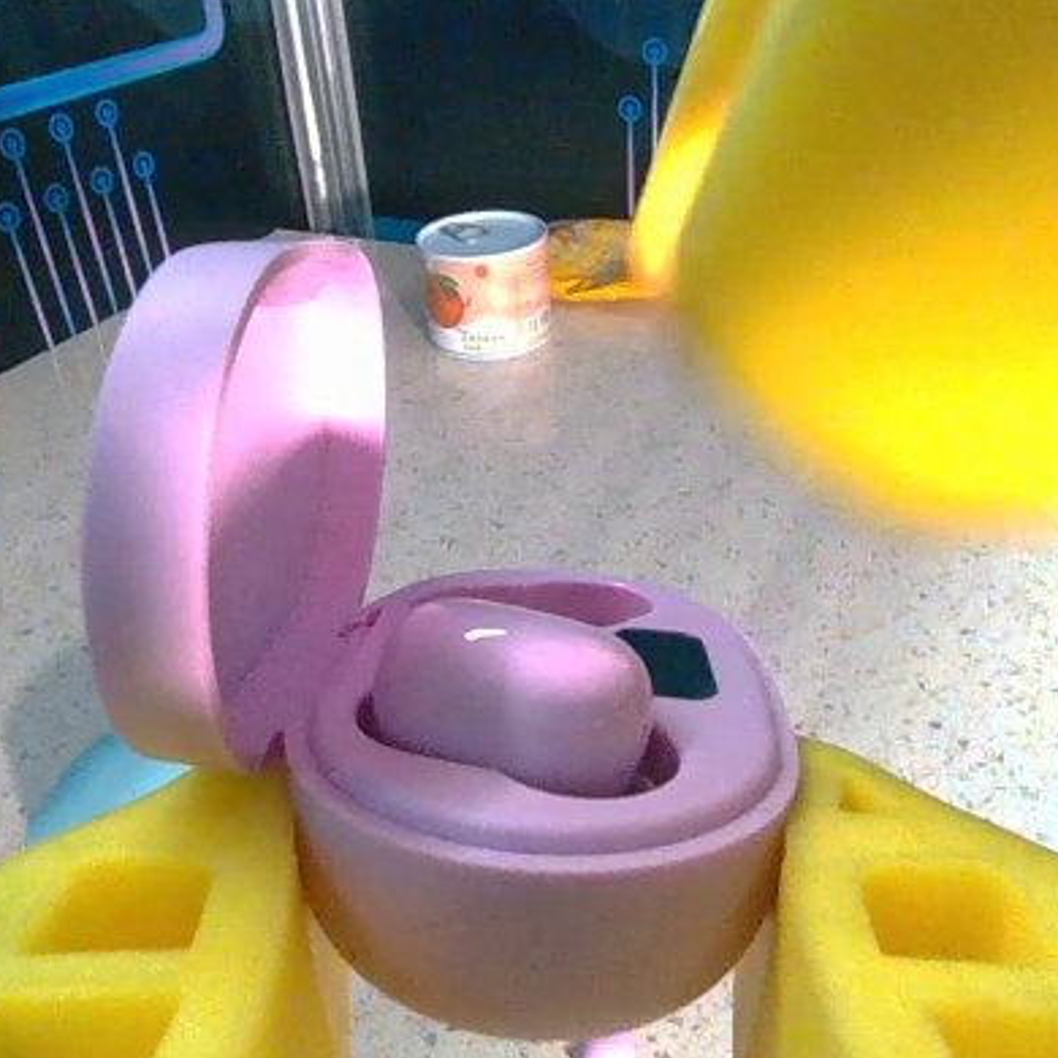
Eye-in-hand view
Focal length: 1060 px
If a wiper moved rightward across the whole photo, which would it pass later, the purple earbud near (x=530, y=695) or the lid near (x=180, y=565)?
The purple earbud.
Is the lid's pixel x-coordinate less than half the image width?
Yes.
